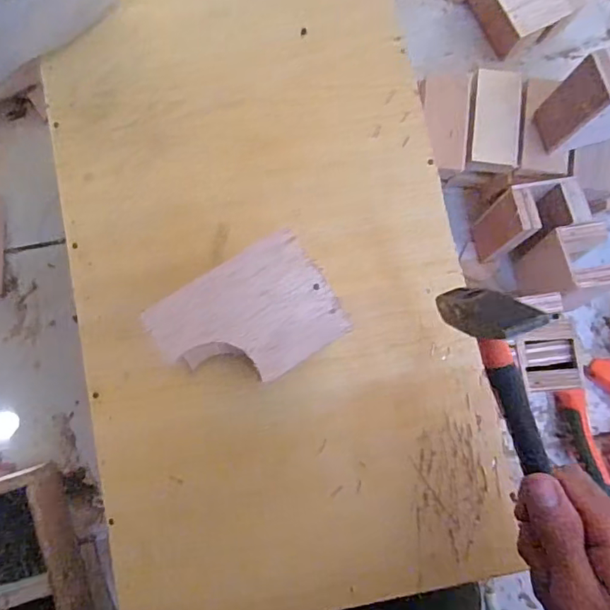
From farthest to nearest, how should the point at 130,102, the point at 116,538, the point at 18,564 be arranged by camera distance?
the point at 18,564, the point at 130,102, the point at 116,538

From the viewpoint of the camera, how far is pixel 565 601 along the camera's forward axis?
26.2 centimetres

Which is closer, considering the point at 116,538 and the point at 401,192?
the point at 116,538

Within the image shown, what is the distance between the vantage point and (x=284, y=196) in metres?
0.400

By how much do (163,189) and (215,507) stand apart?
24.7 cm

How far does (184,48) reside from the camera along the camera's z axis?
1.319ft

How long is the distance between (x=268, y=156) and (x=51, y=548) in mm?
389

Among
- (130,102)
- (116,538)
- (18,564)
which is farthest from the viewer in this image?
(18,564)

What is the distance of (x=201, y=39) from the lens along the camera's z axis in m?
0.406

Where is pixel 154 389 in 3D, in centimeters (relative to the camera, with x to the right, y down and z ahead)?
(-11.3, 6.3, 36.8)

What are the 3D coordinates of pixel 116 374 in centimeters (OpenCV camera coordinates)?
(-14.2, 5.2, 36.8)

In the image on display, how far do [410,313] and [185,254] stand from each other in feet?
0.592

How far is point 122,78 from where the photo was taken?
391 millimetres

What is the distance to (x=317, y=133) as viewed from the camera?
0.410 meters

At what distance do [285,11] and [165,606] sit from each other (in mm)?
473

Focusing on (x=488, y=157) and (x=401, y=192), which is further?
(x=488, y=157)

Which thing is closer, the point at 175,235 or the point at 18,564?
the point at 175,235

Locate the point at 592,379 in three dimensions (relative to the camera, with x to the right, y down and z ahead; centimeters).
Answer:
(28.4, 7.4, 52.7)

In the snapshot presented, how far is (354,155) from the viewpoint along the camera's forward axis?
0.409 m

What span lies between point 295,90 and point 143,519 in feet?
1.168

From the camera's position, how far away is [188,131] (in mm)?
400

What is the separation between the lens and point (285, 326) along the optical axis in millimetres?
289

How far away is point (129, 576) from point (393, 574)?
190mm
